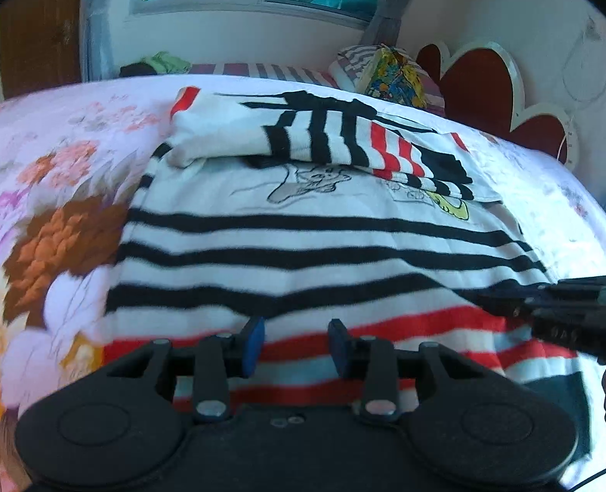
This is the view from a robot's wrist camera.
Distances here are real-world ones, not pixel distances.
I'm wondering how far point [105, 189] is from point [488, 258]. 37.2 cm
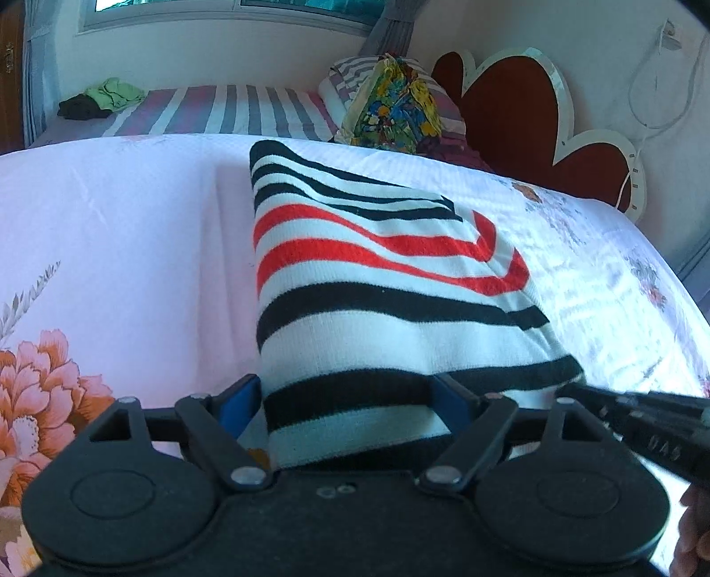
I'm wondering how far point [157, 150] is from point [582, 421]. 42.3 cm
